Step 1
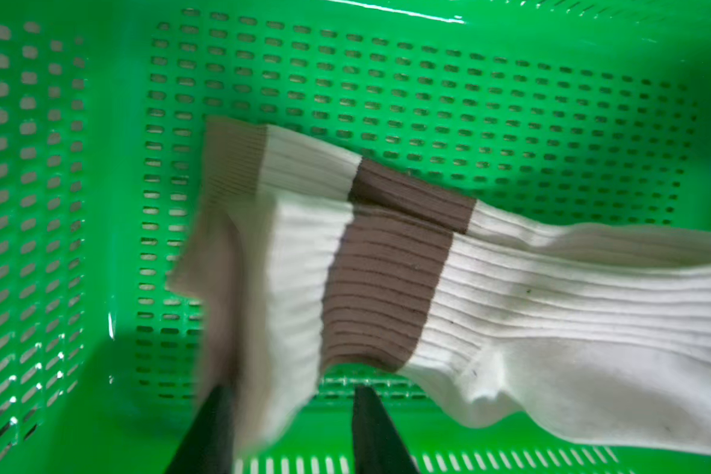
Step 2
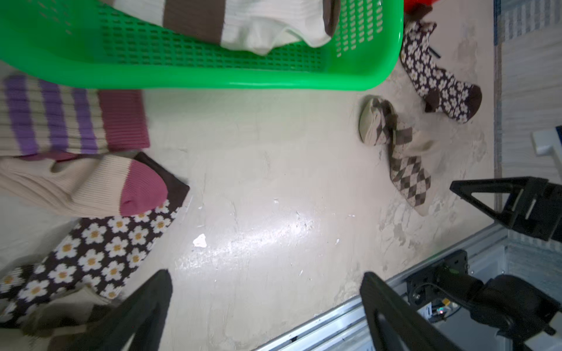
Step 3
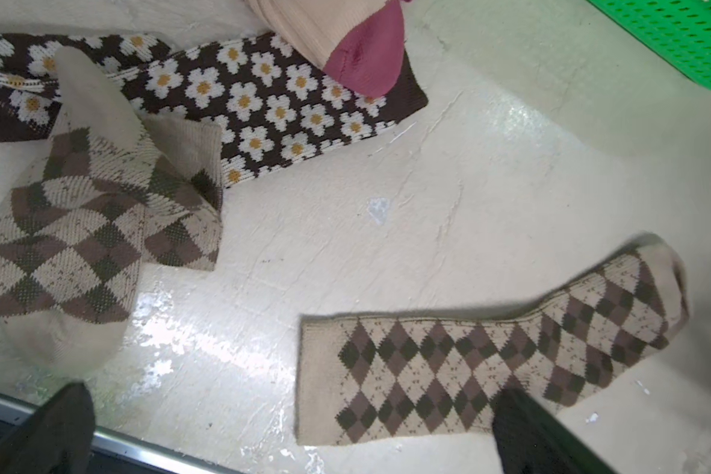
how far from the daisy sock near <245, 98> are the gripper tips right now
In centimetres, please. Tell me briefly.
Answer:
The daisy sock near <245, 98> lies roughly 16.5 centimeters from the fingertips.
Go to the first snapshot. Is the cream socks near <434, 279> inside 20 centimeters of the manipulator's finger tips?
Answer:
Yep.
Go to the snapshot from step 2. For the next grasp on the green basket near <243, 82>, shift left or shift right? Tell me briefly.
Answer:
With the gripper as reference, the green basket near <243, 82> sits to the left.
